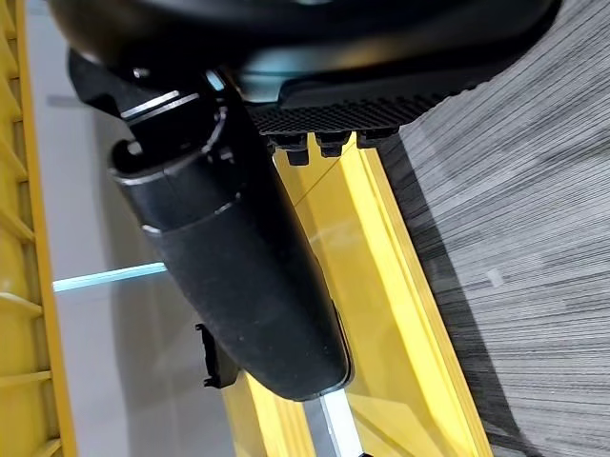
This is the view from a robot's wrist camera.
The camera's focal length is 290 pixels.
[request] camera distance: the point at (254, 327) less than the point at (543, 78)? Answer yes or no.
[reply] Yes
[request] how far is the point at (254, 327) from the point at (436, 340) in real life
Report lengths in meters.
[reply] 0.667 metres
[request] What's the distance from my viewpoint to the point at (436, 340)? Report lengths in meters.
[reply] 0.624 metres
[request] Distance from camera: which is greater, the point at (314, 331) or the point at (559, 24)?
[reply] The point at (559, 24)
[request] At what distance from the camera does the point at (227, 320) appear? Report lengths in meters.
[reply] 0.066 metres
